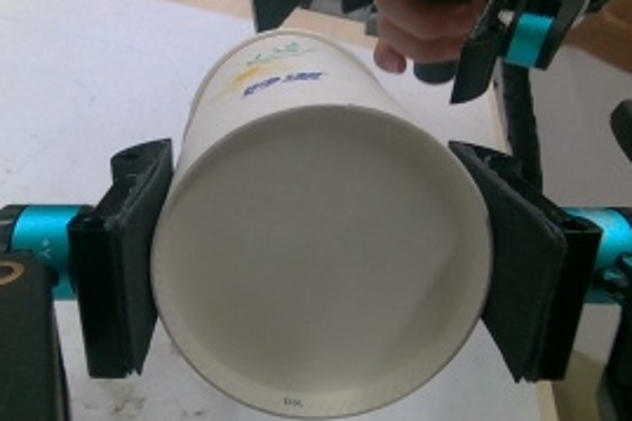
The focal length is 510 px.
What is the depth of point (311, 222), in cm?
7.8
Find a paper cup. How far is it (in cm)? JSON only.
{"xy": [323, 241], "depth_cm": 7.9}
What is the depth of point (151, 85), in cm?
40.6
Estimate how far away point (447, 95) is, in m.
0.464
